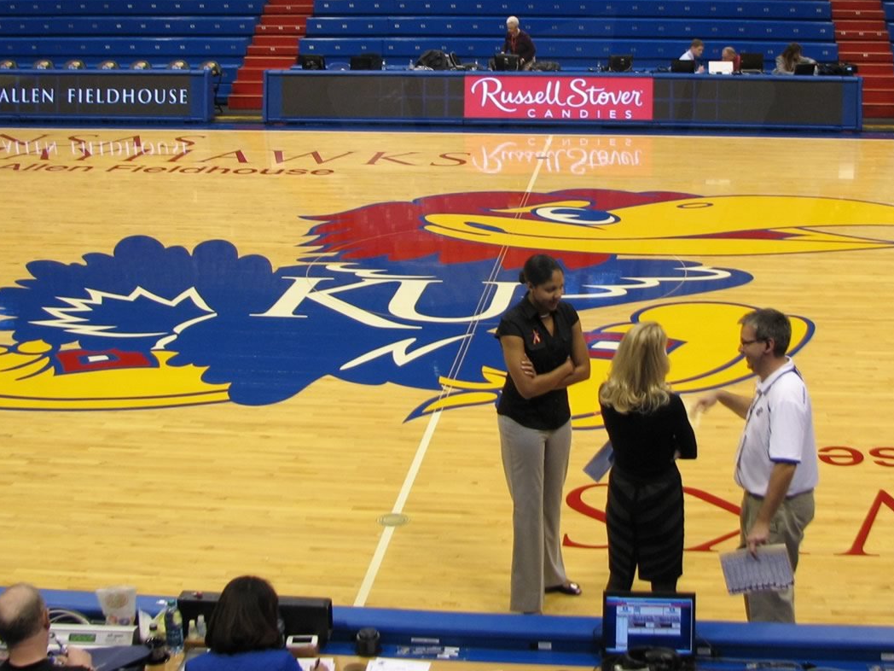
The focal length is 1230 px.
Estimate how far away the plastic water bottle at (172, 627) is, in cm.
434.8
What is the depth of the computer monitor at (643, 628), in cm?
422.3
